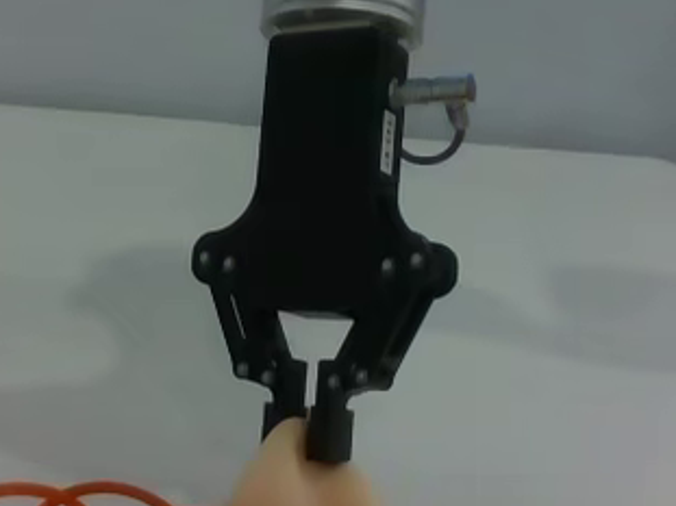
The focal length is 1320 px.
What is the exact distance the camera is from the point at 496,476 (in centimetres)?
49.6

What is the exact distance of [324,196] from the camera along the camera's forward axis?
15.83 inches

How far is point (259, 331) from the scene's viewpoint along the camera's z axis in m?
0.42

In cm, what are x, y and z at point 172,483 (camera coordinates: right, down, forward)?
(-5.9, 8.3, 47.2)

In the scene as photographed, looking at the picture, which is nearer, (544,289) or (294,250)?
(294,250)

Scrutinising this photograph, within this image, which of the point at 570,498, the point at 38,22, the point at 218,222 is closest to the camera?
the point at 570,498

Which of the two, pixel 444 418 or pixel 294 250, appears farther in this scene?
pixel 444 418

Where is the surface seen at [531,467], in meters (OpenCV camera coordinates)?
(0.072, 0.081, 0.505)

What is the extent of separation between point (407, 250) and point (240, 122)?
507mm

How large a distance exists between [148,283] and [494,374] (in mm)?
172

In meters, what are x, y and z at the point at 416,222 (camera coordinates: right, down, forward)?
(0.043, -0.017, 0.740)

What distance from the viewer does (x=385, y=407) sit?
540mm

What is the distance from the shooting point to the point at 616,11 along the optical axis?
827 millimetres

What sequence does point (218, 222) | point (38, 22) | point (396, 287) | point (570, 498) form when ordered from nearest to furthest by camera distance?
point (396, 287) < point (570, 498) < point (218, 222) < point (38, 22)

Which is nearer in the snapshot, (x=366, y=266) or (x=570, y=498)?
(x=366, y=266)

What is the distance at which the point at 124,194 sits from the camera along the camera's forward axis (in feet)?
2.44

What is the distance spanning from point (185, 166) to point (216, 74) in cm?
10.3

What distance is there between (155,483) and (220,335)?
125mm

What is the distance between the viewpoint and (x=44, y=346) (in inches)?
22.15

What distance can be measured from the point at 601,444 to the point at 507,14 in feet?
1.25

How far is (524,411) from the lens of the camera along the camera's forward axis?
21.44 inches

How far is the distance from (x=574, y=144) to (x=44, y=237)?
14.16 inches

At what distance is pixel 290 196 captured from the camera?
0.41 meters
